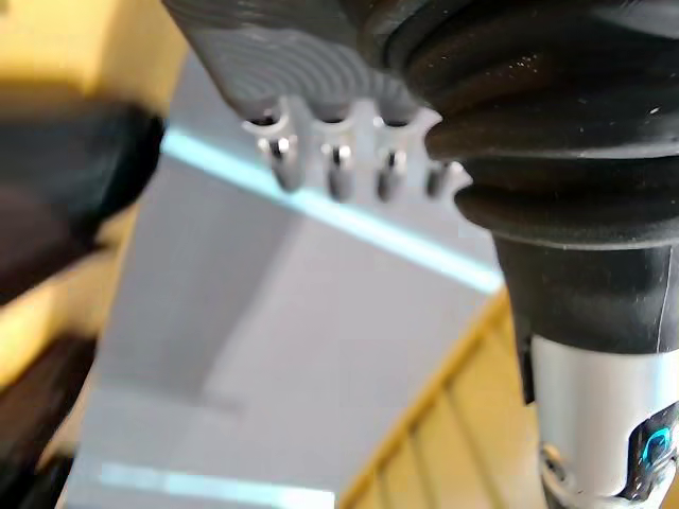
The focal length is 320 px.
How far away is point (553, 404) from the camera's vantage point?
83mm

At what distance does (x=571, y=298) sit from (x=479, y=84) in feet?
0.159

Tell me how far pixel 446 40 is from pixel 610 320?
6.4cm

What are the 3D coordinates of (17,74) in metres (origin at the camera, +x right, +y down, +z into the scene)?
(-0.174, -0.100, 0.166)

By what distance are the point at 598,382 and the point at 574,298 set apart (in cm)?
2.2

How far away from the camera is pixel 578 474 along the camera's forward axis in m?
0.086

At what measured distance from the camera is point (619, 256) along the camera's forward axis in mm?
62

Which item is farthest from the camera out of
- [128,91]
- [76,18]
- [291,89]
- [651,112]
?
[128,91]

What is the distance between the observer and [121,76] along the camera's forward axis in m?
0.272

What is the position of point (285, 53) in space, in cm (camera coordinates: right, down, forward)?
(-1.6, -5.5, 8.4)

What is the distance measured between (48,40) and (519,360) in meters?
0.276

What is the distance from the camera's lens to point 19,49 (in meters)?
0.159

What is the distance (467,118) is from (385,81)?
42mm

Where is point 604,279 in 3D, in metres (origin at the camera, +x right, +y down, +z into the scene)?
(0.051, 0.003, 0.065)

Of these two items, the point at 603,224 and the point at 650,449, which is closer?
the point at 603,224

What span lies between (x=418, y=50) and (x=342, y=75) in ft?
0.117

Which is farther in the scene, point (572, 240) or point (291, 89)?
point (291, 89)

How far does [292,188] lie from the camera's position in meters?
0.162

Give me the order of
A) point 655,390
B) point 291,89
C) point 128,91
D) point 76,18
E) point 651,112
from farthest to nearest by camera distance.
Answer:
point 128,91
point 76,18
point 291,89
point 655,390
point 651,112

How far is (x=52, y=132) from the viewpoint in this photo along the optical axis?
0.681ft

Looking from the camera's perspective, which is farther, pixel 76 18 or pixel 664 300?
pixel 76 18

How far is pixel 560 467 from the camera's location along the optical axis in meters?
0.087

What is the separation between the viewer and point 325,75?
91 millimetres
